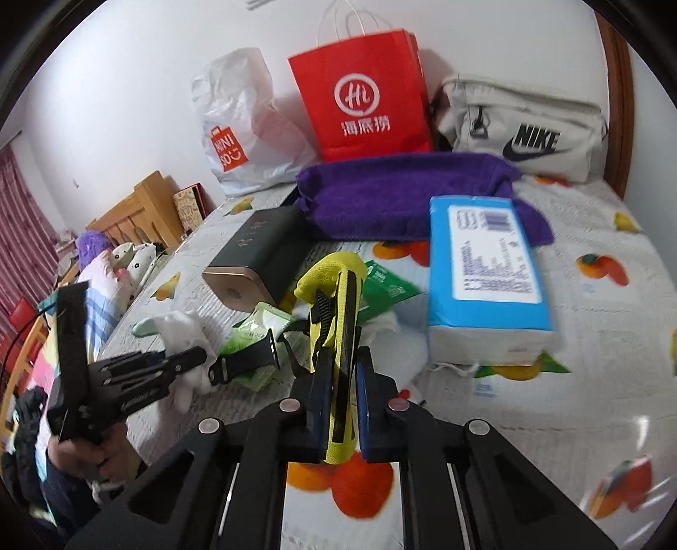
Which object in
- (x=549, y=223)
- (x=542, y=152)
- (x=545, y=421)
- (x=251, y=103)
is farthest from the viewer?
(x=251, y=103)

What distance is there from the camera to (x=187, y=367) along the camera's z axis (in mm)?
202

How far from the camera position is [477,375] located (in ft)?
0.571

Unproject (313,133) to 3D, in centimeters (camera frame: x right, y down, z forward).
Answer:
(-7.1, -35.3, 52.0)

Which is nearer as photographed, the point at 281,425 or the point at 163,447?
the point at 281,425

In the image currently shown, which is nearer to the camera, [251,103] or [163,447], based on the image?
[163,447]

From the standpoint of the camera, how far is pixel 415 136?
1.345 feet

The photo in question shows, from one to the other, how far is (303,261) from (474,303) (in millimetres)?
220

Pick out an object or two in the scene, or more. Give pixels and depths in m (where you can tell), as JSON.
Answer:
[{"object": "green packet", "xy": [387, 286]}, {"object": "sock", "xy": [186, 330], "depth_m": 0.230}, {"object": "purple towel", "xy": [406, 195], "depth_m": 0.369}, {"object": "white plastic bag", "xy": [237, 131], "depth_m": 0.413}, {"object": "blue tissue pack", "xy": [487, 271], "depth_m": 0.167}, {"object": "red paper bag", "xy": [364, 97], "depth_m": 0.381}]

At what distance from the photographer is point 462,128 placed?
377 millimetres

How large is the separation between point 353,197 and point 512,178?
277 millimetres

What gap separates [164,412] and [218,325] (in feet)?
0.407

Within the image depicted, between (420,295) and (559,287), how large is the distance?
0.502 ft

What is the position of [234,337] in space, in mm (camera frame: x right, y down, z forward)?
(-100, 46, 221)

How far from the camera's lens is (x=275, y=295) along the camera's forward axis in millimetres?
267

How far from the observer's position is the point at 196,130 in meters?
0.632

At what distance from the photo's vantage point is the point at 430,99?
41.2cm

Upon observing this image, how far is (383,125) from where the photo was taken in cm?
41.1
